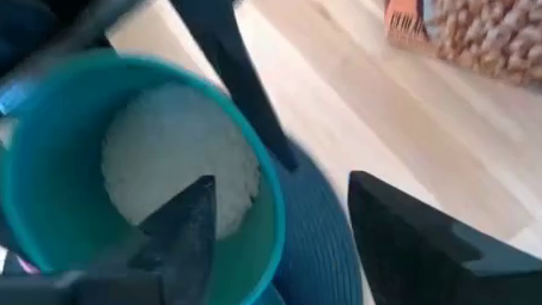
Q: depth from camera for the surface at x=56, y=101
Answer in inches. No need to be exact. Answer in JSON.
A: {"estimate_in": 4}
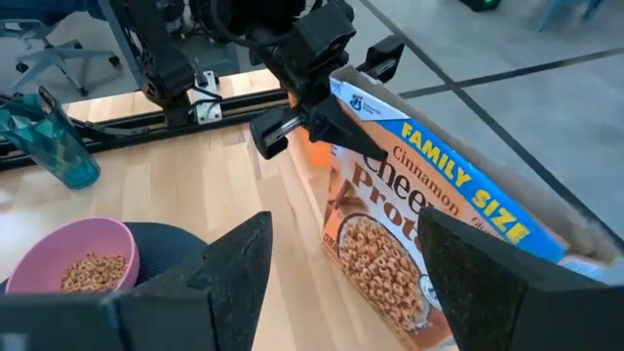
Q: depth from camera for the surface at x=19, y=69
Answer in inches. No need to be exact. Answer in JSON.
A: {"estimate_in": 84}
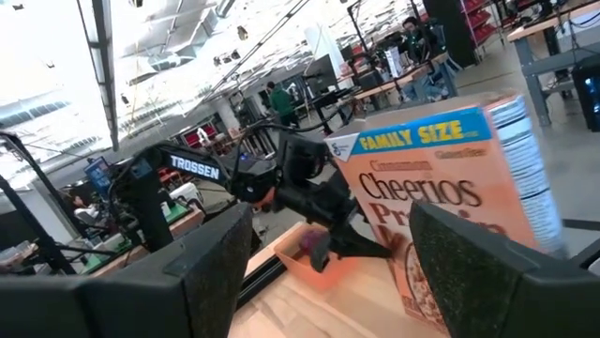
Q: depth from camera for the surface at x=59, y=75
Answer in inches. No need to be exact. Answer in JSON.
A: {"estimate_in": 179}
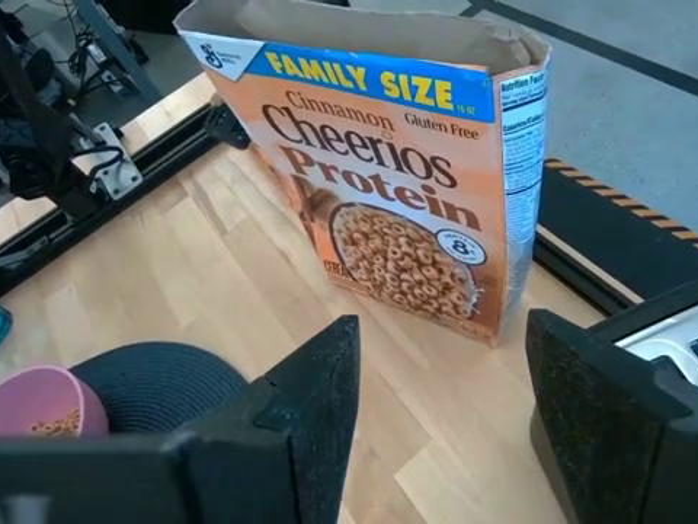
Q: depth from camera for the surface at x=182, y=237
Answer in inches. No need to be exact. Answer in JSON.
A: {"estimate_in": 25}
